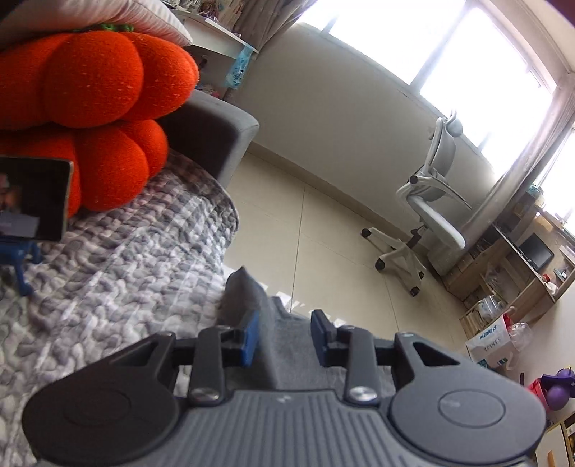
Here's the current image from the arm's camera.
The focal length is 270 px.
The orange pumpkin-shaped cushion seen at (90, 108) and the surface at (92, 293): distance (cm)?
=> My estimate is 19 cm.
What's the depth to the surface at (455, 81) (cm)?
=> Roughly 146 cm from the viewpoint.
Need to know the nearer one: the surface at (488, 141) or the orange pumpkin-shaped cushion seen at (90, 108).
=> I'd say the orange pumpkin-shaped cushion seen at (90, 108).
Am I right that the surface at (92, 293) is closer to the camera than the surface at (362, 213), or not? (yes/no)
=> yes
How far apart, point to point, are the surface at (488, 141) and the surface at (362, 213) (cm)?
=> approx 134 cm
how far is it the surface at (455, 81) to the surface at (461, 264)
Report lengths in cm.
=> It comes to 154 cm.
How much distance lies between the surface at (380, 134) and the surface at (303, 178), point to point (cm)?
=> Close to 69 cm.
